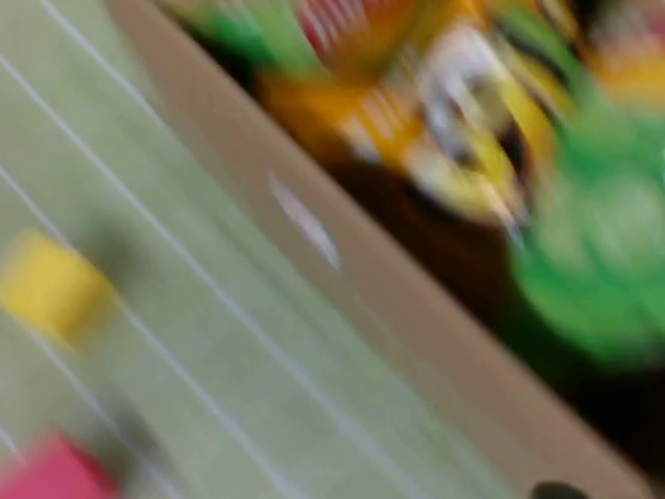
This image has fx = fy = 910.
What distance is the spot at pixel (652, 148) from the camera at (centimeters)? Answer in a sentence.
In this image, the depth of the spot at pixel (652, 148) is roughly 27.5 cm.
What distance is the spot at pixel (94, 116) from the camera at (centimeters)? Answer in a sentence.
In this image, the depth of the spot at pixel (94, 116) is roughly 49.7 cm.
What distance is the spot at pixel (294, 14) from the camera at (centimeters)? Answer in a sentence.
In this image, the depth of the spot at pixel (294, 14) is roughly 33.9 cm.
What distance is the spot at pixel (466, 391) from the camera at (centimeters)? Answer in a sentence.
In this image, the depth of the spot at pixel (466, 391) is roughly 34.7 cm.
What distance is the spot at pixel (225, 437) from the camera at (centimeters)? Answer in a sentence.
In this image, the depth of the spot at pixel (225, 437) is roughly 41.6 cm.
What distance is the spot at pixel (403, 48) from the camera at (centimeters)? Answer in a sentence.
In this image, the depth of the spot at pixel (403, 48) is roughly 35.4 cm.
